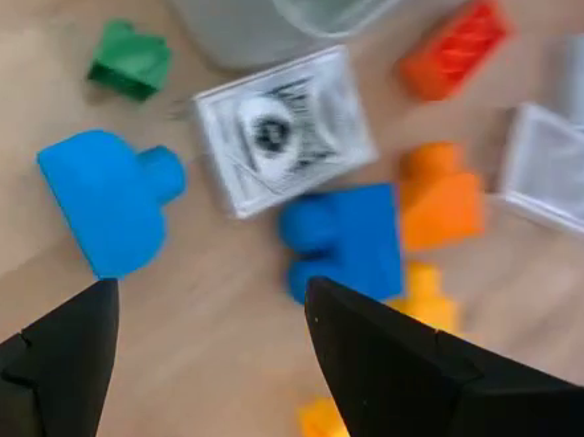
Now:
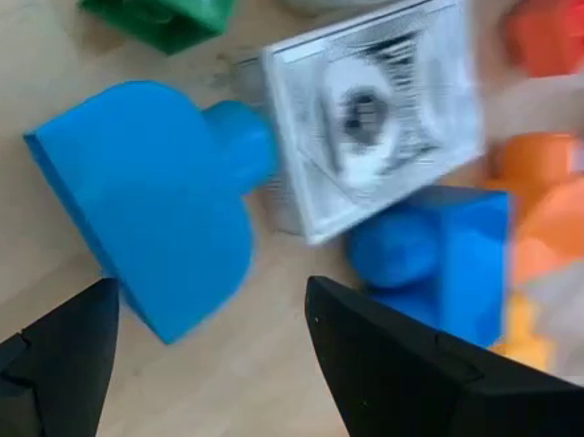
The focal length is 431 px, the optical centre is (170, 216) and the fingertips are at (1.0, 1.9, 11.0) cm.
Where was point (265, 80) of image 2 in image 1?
[198, 115]
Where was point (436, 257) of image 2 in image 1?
[336, 230]
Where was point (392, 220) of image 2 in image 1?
[303, 203]
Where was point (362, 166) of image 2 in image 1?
[273, 166]
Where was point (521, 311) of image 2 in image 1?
[424, 276]
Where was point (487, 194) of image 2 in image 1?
[375, 184]
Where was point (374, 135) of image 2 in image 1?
[280, 146]
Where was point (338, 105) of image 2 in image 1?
[251, 127]
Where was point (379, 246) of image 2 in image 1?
[294, 222]
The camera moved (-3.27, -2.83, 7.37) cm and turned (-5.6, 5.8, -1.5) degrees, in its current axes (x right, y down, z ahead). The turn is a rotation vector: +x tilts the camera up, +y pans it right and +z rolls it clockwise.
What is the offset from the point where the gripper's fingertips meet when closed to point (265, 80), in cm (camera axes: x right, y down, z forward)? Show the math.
Match in image 1: (198, 115)
Lens distortion: small
With the camera's turn undone = (198, 115) rotated by (5.6, -5.8, 1.5) degrees = (158, 70)
Shift in x = 158 - 265 = -107 px
Pixels from centre = 158 - 170 = -12 px
Depth = (focal length × move right - pixels from centre × move ahead) / shift = (431 × (-3.27) - (-12) × 7.37) / (-107) = (-1409.37 - (-88.44)) / (-107) = -1320.93 / (-107) = 12.3 cm
Right of the camera = (x - centre x) × depth / focal length = (265 - 170) × 12.3 / 431 = 2.7 cm
Down from the camera = (y - centre y) × depth / focal length = (80 - 216) × 12.3 / 431 = -3.9 cm
From the fingertips = (right, down, depth) - fingertips = (2.7, -3.9, 12.3) - (1.0, 1.9, 11.0) = (1.7, -5.8, 1.3) cm
Between the fingers? no
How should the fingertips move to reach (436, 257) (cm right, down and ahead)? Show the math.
Match in image 1: (336, 230)
Lens distortion: small
With the camera's turn undone = (336, 230) rotated by (5.6, -5.8, 1.5) degrees = (288, 192)
Shift in x = 288 - 436 = -148 px
Pixels from centre = 288 - 170 = 118 px
Depth = (focal length × move right - pixels from centre × move ahead) / shift = (431 × (-3.27) - 118 × 7.37) / (-148) = (-1409.37 - 869.66) / (-148) = -2279.03 / (-148) = 15.4 cm
Right of the camera = (x - centre x) × depth / focal length = (436 - 170) × 15.4 / 431 = 9.5 cm
Down from the camera = (y - centre y) × depth / focal length = (257 - 216) × 15.4 / 431 = 1.5 cm
From the fingertips = (right, down, depth) - fingertips = (9.5, 1.5, 15.4) - (1.0, 1.9, 11.0) = (8.5, -0.4, 4.4) cm
Between the fingers? no
